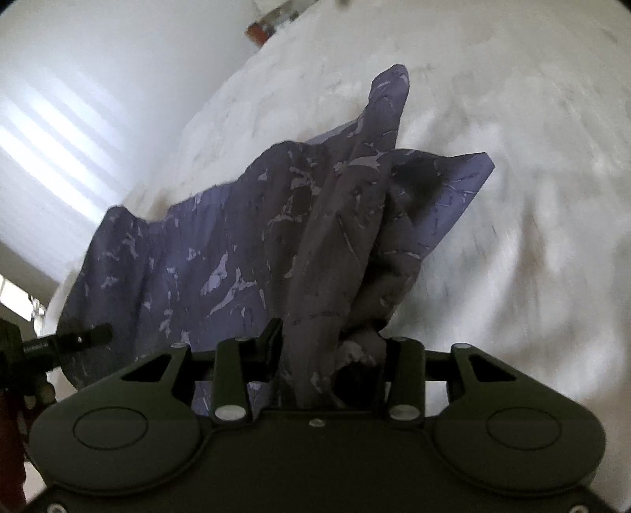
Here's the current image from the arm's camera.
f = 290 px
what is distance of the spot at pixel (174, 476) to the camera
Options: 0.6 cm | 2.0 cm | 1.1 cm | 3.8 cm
3.8 cm
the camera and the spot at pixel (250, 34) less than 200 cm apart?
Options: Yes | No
Yes
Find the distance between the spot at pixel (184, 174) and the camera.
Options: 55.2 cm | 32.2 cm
55.2 cm
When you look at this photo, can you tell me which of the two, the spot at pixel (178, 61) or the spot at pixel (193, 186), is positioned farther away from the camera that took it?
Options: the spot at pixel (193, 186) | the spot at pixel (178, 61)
the spot at pixel (178, 61)
